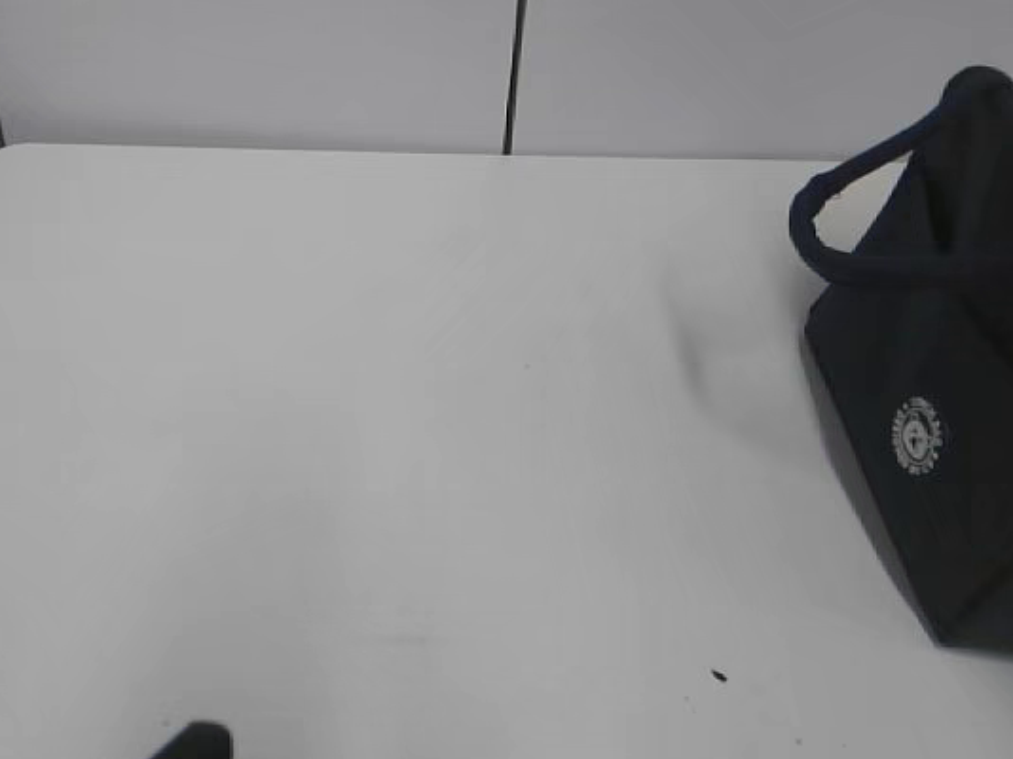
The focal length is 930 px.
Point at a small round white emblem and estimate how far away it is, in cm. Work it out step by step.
Location: (919, 439)
Opposite edges: (918, 397), (918, 475)
Span in the image = 475 − 397 = 78 px
True span ≈ 3.3 cm
Distance = focal length × true span ÷ span in the image = 930 × 3.3 ÷ 78 = 39.3 cm
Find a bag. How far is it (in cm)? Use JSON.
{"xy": [938, 391], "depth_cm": 38.4}
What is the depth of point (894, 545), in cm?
41.6
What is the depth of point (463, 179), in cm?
64.7
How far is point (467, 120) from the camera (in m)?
0.707
